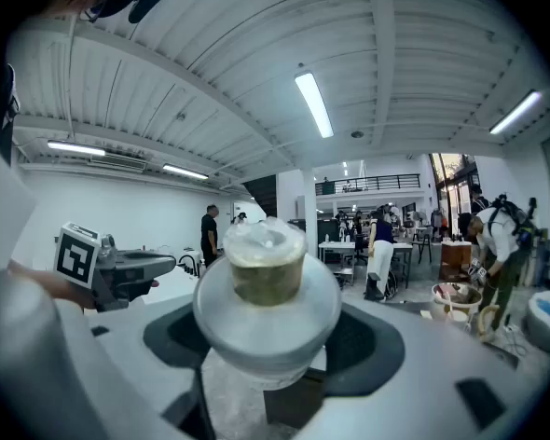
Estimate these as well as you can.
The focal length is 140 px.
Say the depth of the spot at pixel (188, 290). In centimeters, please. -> 119 centimeters
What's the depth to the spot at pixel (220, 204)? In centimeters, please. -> 492 centimeters
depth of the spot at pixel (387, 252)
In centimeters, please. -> 157 centimeters
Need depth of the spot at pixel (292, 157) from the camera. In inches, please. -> 125 inches
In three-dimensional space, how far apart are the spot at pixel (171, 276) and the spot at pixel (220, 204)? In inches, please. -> 146 inches
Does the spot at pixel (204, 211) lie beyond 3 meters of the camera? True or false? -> true
